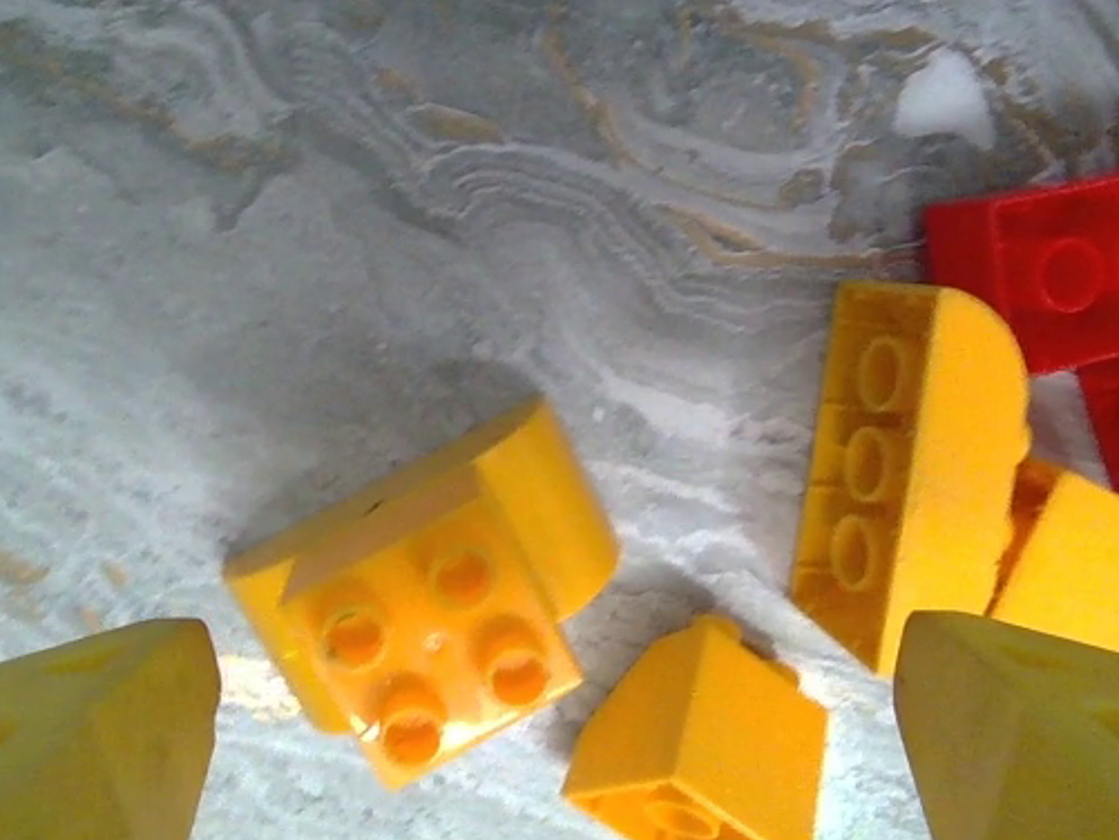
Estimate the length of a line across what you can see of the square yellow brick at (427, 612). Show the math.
Physical span ~ 6.0 cm
Edges: (291, 688), (604, 515)
Apparent span = sqrt((604 - 291)**2 + (688 - 515)**2) = 358 px
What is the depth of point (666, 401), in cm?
16.3
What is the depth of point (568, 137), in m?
0.156
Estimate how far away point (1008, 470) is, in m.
0.141
